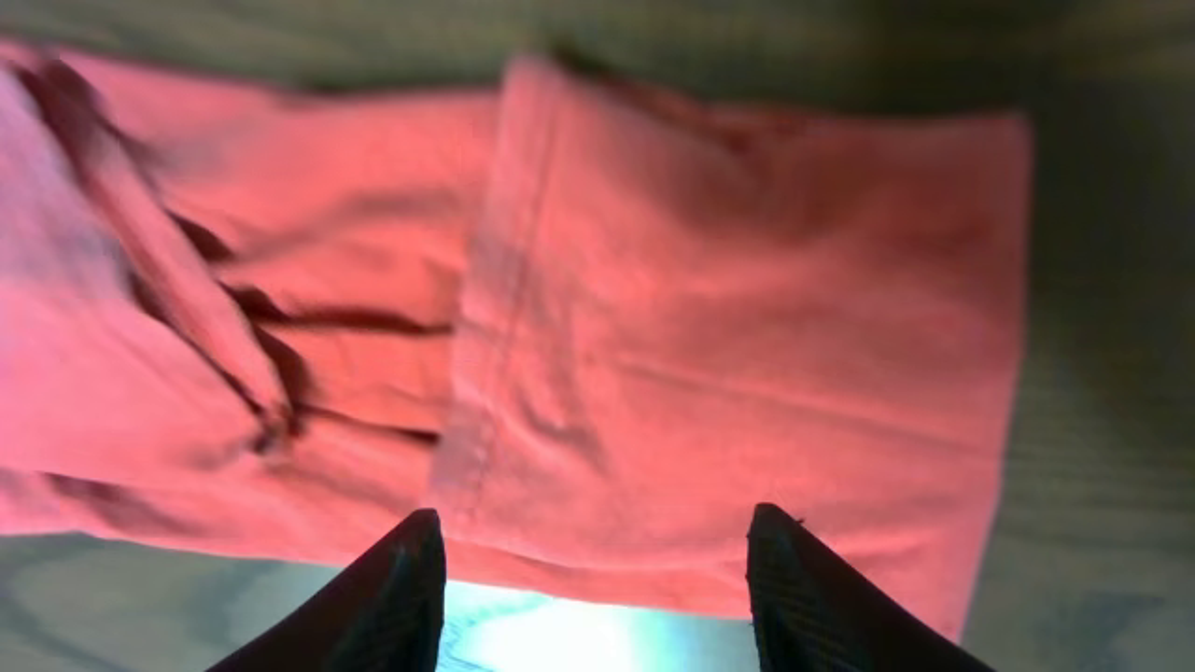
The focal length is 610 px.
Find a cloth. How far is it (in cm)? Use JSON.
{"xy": [562, 307], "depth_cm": 20.9}
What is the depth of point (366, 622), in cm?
6.4
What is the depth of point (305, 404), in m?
0.217
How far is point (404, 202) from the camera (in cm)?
21.8
